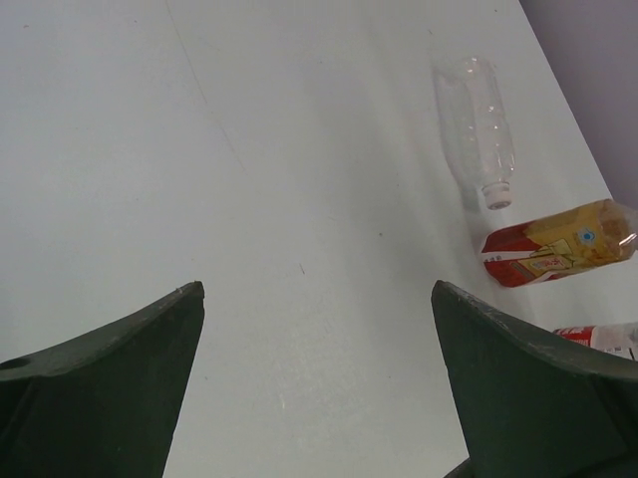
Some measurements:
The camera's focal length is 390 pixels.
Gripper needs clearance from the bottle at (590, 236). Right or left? Left.
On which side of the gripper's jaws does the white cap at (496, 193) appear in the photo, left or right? Right.
